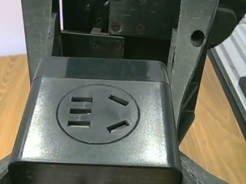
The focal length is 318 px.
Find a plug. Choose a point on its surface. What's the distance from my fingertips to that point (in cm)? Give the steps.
Where the fingertips would meet: pixel (98, 153), depth ≈ 14.9 cm
Plug: pixel (97, 123), depth ≈ 11.7 cm
Ahead = object depth - fingertip depth = 11.7 - 14.9 = -3.2 cm
Right of the fingertips ≈ 0.1 cm
Down from the fingertips ≈ -1.4 cm
Total distance = √(ahead² + right² + down²) = √((-3.2)² + 0.1² + (-1.4)²) = 3.5 cm
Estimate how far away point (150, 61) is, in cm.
13.8
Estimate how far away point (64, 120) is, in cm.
11.8
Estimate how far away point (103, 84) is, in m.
0.129
